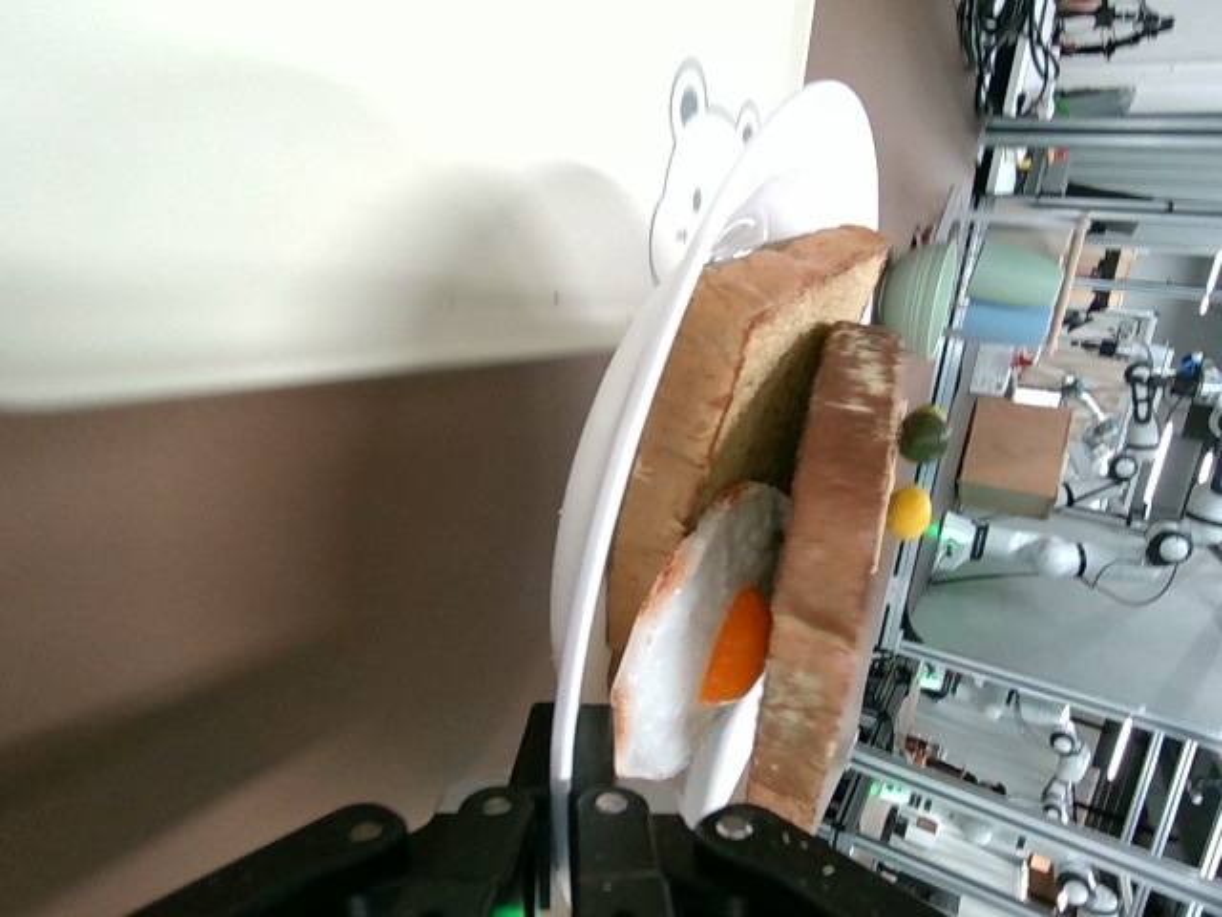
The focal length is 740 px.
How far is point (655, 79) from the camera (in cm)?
26.6
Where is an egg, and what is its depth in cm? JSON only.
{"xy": [663, 725], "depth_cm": 17.1}
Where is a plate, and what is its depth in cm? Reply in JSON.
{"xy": [804, 176], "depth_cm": 18.9}
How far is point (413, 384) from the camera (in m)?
0.196
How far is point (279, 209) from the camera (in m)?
0.150
